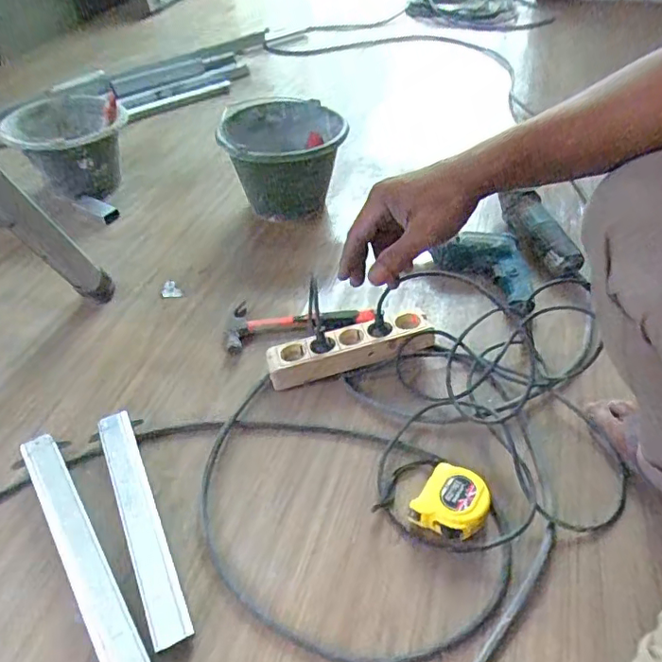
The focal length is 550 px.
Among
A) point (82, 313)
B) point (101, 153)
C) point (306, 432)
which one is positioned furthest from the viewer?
point (101, 153)

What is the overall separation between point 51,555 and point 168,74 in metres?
1.216

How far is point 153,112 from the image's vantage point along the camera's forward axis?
1.429 metres

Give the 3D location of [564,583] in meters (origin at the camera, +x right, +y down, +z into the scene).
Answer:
(0.253, 0.275, 0.596)

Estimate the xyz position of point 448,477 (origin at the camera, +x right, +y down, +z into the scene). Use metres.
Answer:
(0.139, 0.173, 0.648)

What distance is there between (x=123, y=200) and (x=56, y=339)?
390mm

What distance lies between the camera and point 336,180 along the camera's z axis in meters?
1.215

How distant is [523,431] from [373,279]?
37.7cm

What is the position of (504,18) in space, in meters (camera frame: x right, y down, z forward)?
(0.663, -1.195, 2.094)

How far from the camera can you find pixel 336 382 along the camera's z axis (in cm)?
79.0

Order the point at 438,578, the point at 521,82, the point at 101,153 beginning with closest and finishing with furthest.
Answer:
1. the point at 438,578
2. the point at 101,153
3. the point at 521,82

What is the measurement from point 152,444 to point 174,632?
0.239 m

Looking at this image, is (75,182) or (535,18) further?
(535,18)

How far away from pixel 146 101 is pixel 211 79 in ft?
0.666

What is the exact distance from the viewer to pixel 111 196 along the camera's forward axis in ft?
3.613

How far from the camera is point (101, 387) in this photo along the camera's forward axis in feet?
2.615

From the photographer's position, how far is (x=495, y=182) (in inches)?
18.06

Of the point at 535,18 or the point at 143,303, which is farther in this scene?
the point at 535,18

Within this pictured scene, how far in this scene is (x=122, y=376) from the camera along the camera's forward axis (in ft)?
2.671

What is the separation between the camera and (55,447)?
2.261 ft

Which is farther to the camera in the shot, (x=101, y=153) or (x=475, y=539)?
(x=101, y=153)

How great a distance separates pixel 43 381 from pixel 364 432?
1.532ft

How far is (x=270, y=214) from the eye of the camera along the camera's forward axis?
1.059 metres
